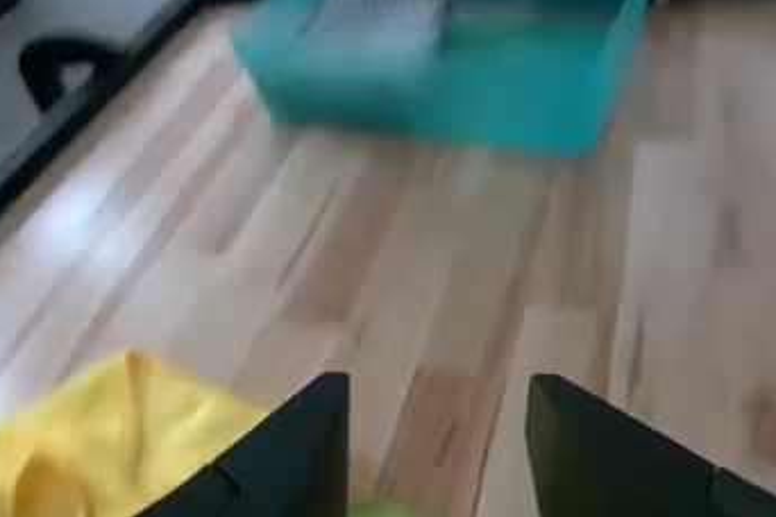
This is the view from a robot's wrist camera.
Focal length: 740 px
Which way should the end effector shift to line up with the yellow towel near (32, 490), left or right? left
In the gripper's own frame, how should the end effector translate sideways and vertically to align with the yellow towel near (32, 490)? left: 15.1cm / down: 12.3cm
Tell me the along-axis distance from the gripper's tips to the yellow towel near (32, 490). 15.0cm
